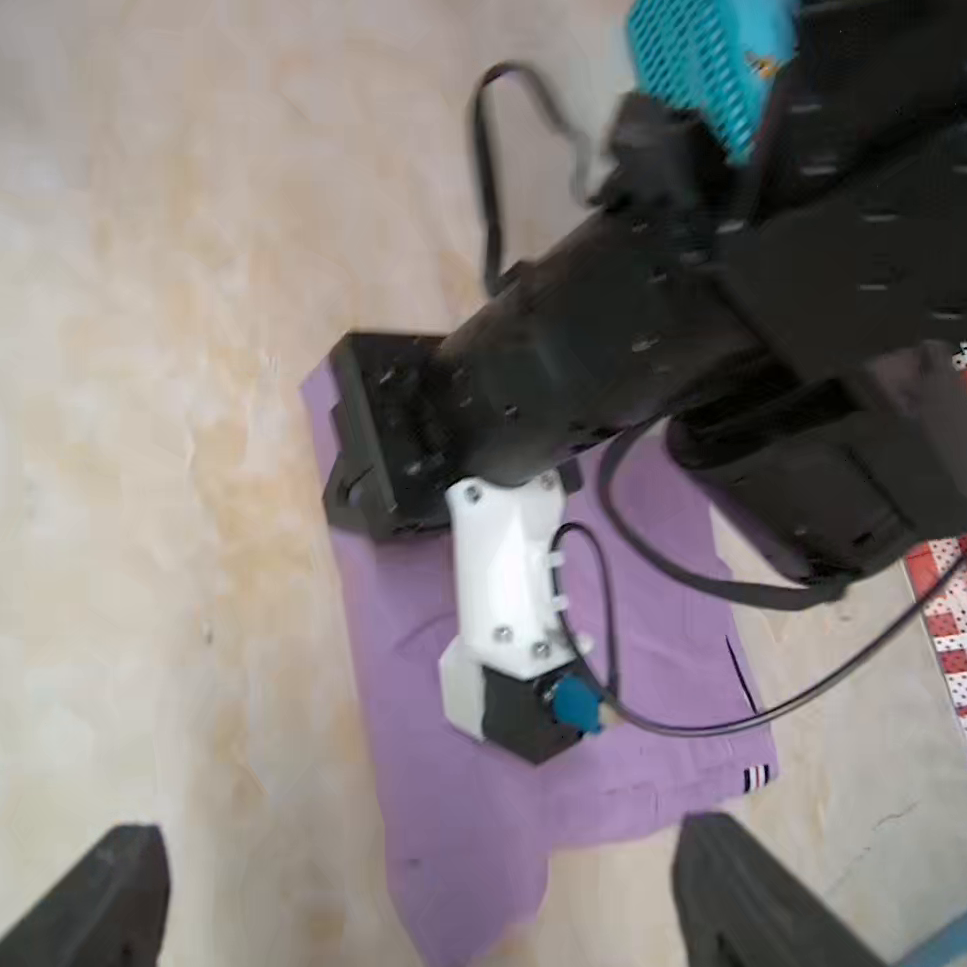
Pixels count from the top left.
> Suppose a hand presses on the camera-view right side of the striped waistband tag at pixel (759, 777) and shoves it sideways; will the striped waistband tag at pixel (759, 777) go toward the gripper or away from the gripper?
toward the gripper
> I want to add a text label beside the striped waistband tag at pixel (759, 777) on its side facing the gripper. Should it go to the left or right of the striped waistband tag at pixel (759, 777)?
left
